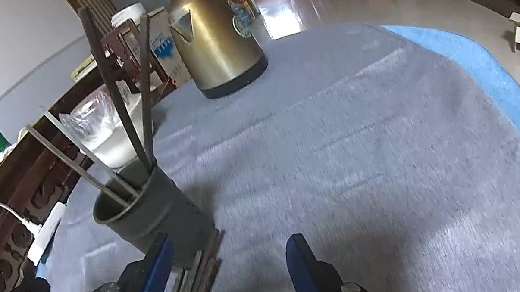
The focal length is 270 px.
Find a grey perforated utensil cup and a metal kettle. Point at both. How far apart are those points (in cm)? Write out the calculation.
Grey perforated utensil cup: pixel (161, 207), depth: about 22.5 cm
Metal kettle: pixel (221, 59), depth: about 47.6 cm
Difference across the image: about 24.6 cm
Depth difference = 47.6 - 22.5 = 25.1 cm
Straight-line distance = sqrt(difference across the image^2 + depth difference^2) = sqrt(24.6^2 + 25.1^2) = 35.1 cm
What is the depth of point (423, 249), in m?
0.15
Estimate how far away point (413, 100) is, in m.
0.25
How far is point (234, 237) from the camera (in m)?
0.26
